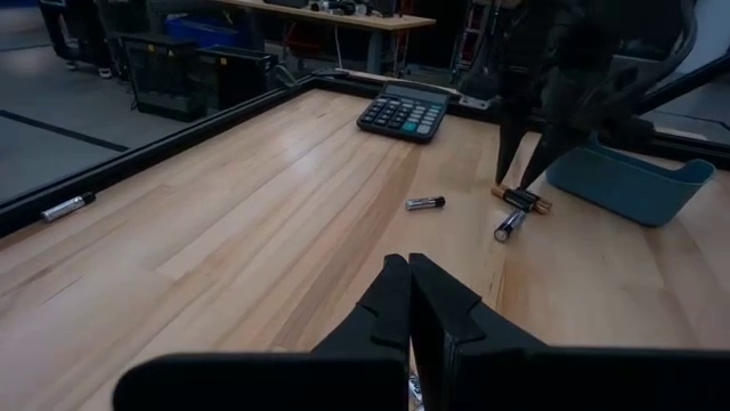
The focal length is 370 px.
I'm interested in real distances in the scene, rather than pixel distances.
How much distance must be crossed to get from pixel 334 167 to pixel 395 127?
0.140 meters

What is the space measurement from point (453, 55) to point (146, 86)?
2560mm

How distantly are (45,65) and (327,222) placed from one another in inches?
184.56

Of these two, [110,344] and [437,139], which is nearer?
[110,344]

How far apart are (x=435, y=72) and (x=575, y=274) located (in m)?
3.440

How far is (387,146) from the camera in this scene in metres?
0.516

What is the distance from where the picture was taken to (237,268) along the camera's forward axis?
292 mm

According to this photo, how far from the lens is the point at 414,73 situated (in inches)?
134.04

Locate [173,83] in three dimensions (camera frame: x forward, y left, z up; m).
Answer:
(2.655, 1.401, 0.902)

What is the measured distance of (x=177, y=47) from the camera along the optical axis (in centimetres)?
249.6

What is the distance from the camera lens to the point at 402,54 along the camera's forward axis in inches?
131.02

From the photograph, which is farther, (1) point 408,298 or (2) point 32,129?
(2) point 32,129

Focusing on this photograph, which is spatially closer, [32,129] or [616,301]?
[616,301]

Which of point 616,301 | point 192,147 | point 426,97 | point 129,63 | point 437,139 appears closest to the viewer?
point 616,301

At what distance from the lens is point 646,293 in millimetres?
307

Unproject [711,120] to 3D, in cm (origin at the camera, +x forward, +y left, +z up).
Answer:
(333.1, -313.3, 80.2)

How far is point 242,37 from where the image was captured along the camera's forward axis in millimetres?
3152

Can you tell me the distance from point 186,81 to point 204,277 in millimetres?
2795

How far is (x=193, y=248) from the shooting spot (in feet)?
1.007

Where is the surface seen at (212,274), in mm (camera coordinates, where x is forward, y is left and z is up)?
(285, 120, -51)

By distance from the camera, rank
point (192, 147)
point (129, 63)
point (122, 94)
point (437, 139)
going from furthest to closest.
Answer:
point (122, 94)
point (129, 63)
point (437, 139)
point (192, 147)

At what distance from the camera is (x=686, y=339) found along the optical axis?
0.885ft

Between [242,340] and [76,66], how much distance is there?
458.9 cm
